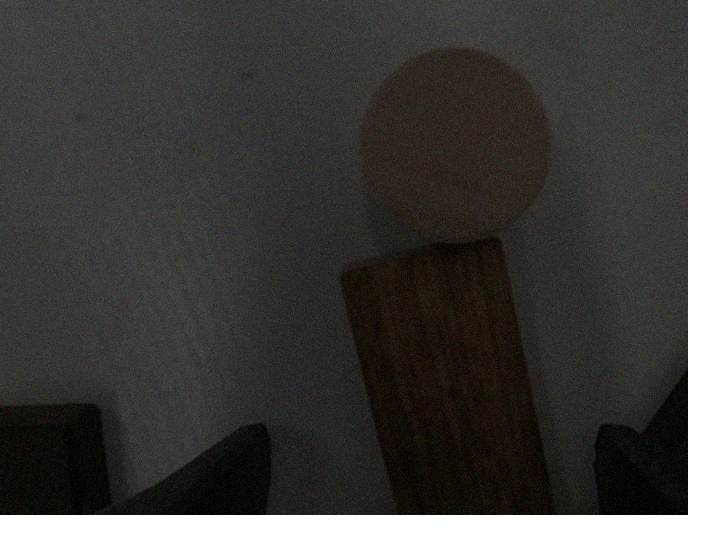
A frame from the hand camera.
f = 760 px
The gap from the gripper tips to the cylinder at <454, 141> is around 0.058 metres.
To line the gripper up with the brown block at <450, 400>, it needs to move 0.002 metres to the right.
